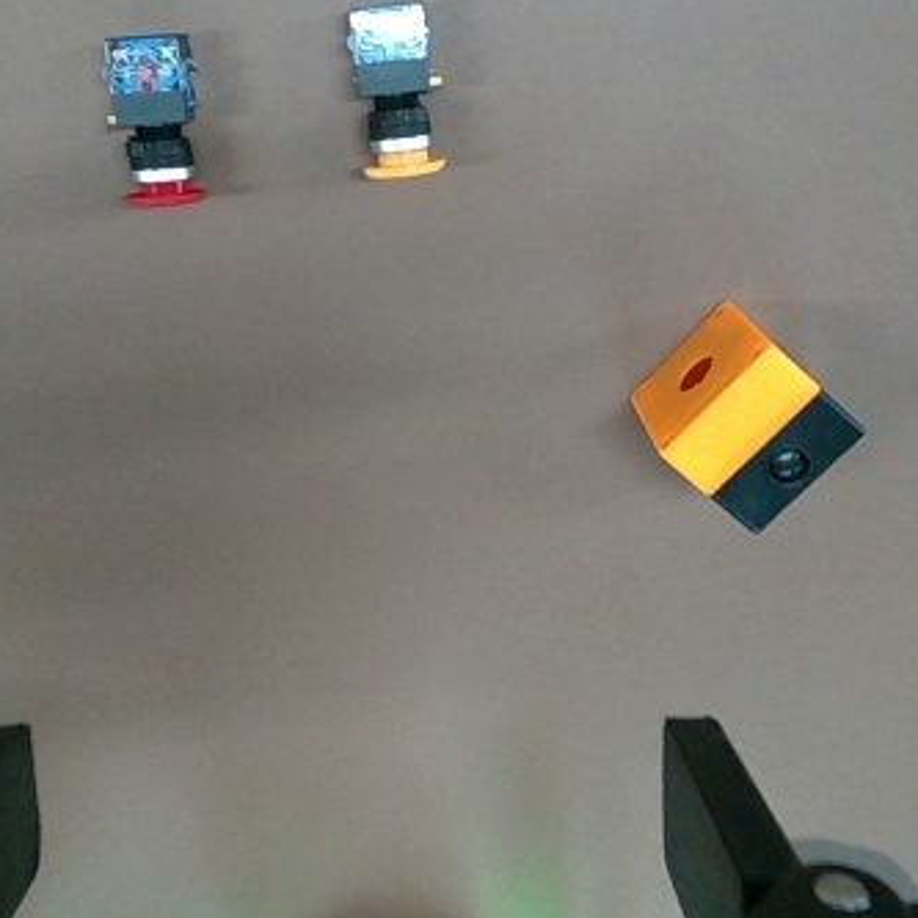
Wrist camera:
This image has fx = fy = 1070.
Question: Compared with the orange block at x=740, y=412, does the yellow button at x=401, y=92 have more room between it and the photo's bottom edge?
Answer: yes

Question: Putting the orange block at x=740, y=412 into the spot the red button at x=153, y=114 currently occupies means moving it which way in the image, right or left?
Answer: left

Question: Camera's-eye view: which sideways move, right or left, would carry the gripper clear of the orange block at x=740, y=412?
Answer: left

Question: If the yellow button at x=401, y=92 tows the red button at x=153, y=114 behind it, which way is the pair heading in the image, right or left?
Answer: right

